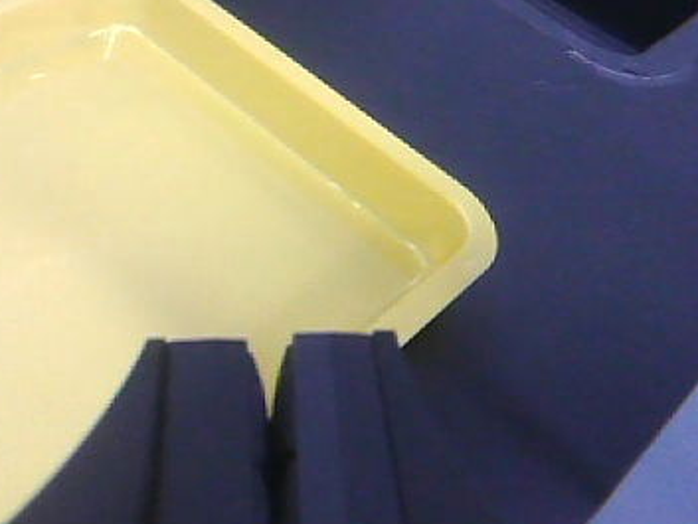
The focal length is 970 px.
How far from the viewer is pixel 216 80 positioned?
497 millimetres

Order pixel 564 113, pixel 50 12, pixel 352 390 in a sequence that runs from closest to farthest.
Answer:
pixel 352 390 < pixel 50 12 < pixel 564 113

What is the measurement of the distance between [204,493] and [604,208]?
0.458 meters

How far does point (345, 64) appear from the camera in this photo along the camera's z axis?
54.7 cm

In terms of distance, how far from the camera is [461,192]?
0.457 m

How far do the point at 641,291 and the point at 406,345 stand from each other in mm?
133

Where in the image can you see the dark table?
(681, 186)

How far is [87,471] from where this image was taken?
3.60 inches

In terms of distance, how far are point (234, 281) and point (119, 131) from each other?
10.2cm

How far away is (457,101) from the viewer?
0.550 m

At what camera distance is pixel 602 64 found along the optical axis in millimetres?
614

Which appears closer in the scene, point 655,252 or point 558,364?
point 558,364

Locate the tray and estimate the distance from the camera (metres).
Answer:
[437, 194], 0.457 metres

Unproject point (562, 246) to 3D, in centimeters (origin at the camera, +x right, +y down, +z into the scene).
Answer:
(10.4, -0.8, 49.3)

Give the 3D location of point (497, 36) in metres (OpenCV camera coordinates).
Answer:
(0.092, -0.140, 0.606)

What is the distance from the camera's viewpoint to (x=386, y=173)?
473 mm

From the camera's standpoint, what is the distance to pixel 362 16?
582mm

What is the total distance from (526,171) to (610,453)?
0.165 m

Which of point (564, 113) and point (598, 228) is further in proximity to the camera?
point (564, 113)
